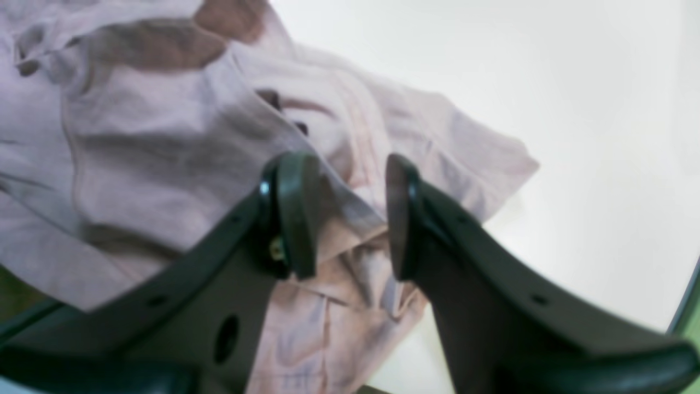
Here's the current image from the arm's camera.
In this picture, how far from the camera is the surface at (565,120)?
0.184 metres.
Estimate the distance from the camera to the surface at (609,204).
0.192 metres.
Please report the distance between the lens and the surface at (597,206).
0.191 metres.
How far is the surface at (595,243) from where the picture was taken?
0.194 metres.
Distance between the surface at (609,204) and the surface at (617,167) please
0.024 metres.
